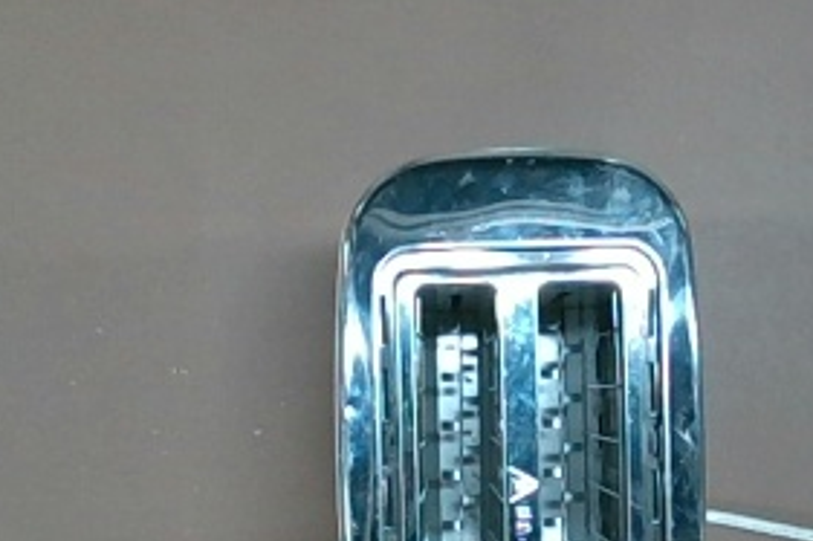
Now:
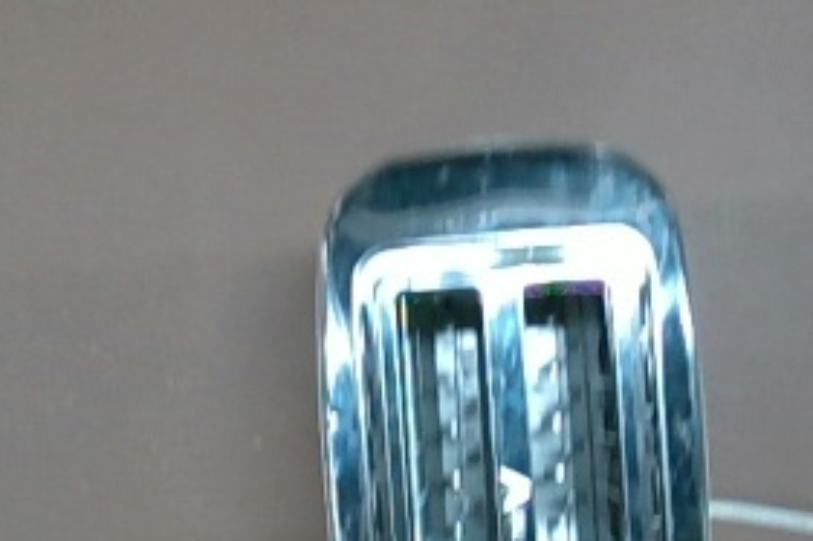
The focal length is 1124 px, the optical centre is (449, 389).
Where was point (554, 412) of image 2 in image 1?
[553, 414]
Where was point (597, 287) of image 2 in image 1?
[607, 295]
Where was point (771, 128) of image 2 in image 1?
[770, 148]
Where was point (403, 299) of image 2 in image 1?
[418, 298]
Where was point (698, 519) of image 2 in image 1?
[696, 521]
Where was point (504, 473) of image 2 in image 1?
[510, 469]
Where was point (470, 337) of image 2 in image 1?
[472, 337]
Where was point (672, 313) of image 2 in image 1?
[680, 324]
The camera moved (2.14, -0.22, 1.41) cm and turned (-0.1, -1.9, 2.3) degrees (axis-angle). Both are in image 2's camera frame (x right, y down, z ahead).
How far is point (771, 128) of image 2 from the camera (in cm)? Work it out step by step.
In image 1: (770, 148)
Lens distortion: small
With the camera's turn undone = (770, 148) rotated by (0.1, 1.9, -2.3) degrees = (801, 130)
Disparity in x = 801 - 771 = 30 px
Pixels from centre = 801 - 449 = 352 px
Depth = (focal length * move right - pixels from centre * move ahead) / disparity = (1124 * 2.14 - 352 * 1.41) / 30 = (2405.36 - 496.32) / 30 = 1909.04 / 30 = 63.6 cm
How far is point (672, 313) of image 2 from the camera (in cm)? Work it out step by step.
In image 1: (680, 324)
Lens distortion: small
With the camera's turn undone = (680, 324) rotated by (0.1, 1.9, -2.3) degrees = (716, 312)
Disparity in x = 716 - 672 = 44 px
Pixels from centre = 716 - 449 = 267 px
Depth = (focal length * move right - pixels from centre * move ahead) / disparity = (1124 * 2.14 - 267 * 1.41) / 44 = (2405.36 - 376.47) / 44 = 2028.89 / 44 = 46.1 cm
